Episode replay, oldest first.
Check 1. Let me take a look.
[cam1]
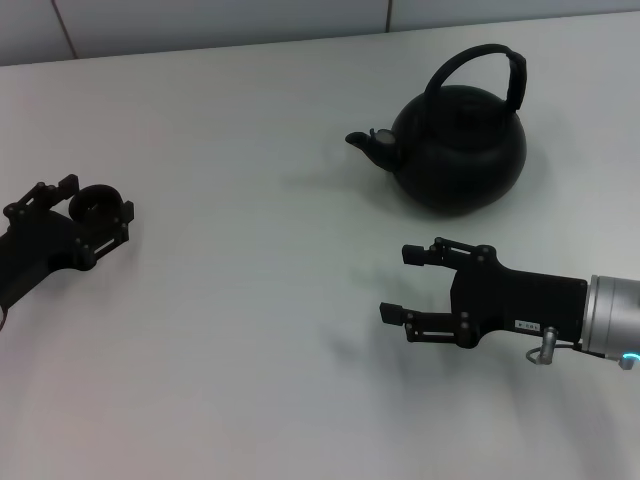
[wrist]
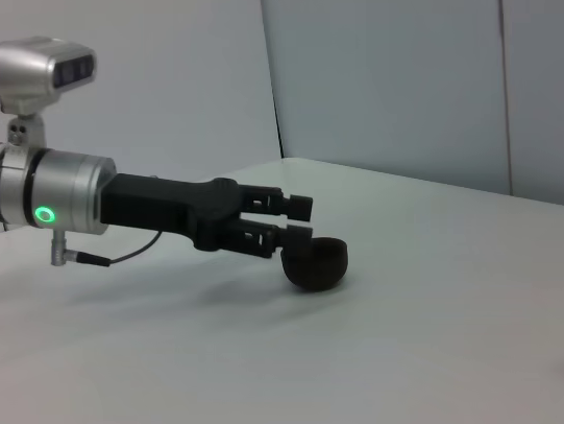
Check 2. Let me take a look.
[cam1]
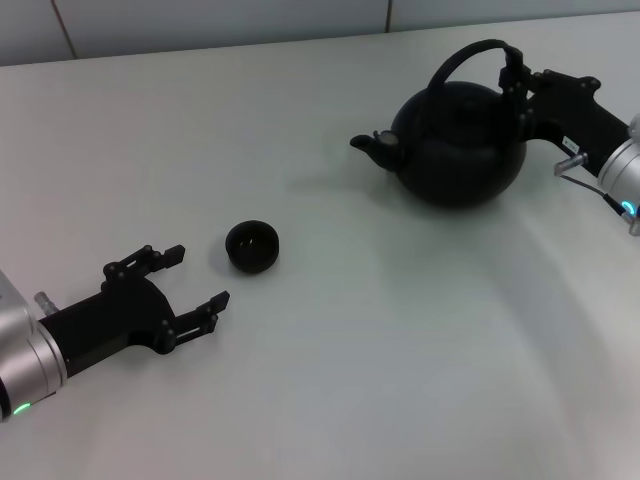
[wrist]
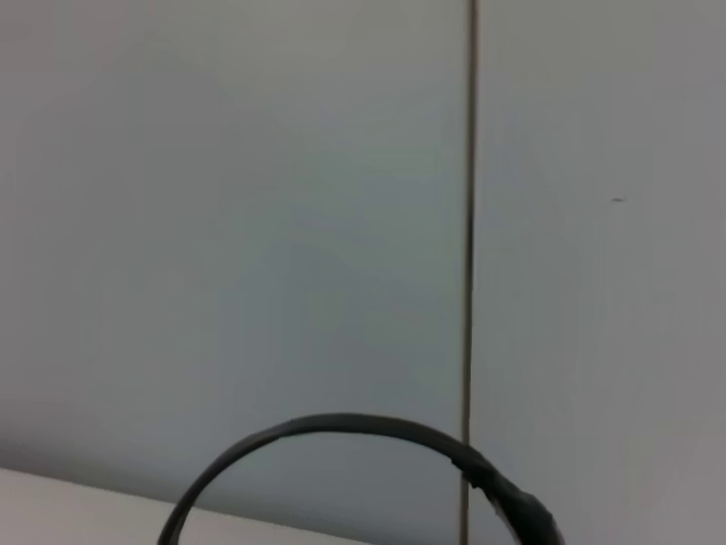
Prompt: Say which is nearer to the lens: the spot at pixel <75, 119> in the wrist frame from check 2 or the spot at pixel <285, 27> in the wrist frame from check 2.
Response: Between the spot at pixel <75, 119> in the wrist frame from check 2 and the spot at pixel <285, 27> in the wrist frame from check 2, the one that comes first in depth is the spot at pixel <285, 27> in the wrist frame from check 2.

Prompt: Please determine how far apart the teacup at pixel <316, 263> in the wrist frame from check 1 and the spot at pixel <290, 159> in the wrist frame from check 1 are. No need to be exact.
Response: The distance separating the teacup at pixel <316, 263> in the wrist frame from check 1 and the spot at pixel <290, 159> in the wrist frame from check 1 is roughly 50 centimetres.

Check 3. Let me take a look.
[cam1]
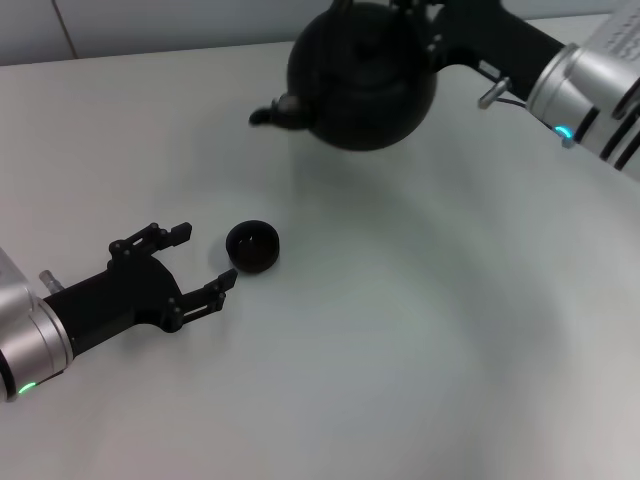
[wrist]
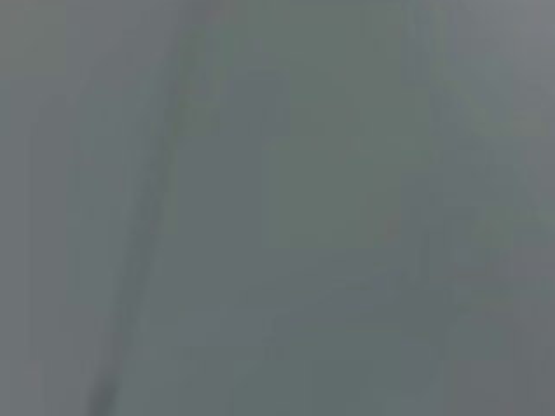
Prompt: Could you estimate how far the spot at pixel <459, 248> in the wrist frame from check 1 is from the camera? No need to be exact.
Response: Measured from the camera, the spot at pixel <459, 248> in the wrist frame from check 1 is 52 centimetres away.

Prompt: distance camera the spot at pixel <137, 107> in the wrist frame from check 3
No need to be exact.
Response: In camera coordinates, the spot at pixel <137, 107> in the wrist frame from check 3 has a depth of 57 centimetres.

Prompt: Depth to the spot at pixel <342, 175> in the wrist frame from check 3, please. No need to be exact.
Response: The estimated depth of the spot at pixel <342, 175> in the wrist frame from check 3 from the camera is 48 centimetres.

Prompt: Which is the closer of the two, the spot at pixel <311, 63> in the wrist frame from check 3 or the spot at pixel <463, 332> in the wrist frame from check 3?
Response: Between the spot at pixel <311, 63> in the wrist frame from check 3 and the spot at pixel <463, 332> in the wrist frame from check 3, the one that comes first in depth is the spot at pixel <463, 332> in the wrist frame from check 3.

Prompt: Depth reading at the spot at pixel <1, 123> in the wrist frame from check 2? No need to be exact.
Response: Relative to the camera, the spot at pixel <1, 123> in the wrist frame from check 2 sits at a depth of 51 centimetres.

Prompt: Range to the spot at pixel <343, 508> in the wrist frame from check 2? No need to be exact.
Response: The range from the camera to the spot at pixel <343, 508> in the wrist frame from check 2 is 45 centimetres.

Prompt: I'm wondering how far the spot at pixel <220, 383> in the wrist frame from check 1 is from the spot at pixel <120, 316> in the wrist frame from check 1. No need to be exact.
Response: Between the spot at pixel <120, 316> in the wrist frame from check 1 and the spot at pixel <220, 383> in the wrist frame from check 1, the distance is 14 centimetres.

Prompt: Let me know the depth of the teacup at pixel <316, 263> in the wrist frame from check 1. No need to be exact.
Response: In camera coordinates, the teacup at pixel <316, 263> in the wrist frame from check 1 has a depth of 46 centimetres.

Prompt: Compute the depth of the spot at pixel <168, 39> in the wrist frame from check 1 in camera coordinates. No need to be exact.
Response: The picture puts the spot at pixel <168, 39> in the wrist frame from check 1 at a depth of 84 centimetres.

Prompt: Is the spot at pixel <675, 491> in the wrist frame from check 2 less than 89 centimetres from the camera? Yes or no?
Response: Yes

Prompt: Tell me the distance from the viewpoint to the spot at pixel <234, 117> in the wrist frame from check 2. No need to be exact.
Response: The distance between the lens and the spot at pixel <234, 117> in the wrist frame from check 2 is 44 centimetres.

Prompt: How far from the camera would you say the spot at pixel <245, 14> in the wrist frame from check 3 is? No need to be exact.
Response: Along the camera's viewing axis, the spot at pixel <245, 14> in the wrist frame from check 3 is 54 centimetres out.

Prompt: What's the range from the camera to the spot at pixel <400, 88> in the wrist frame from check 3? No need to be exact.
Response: Measured from the camera, the spot at pixel <400, 88> in the wrist frame from check 3 is 47 centimetres away.

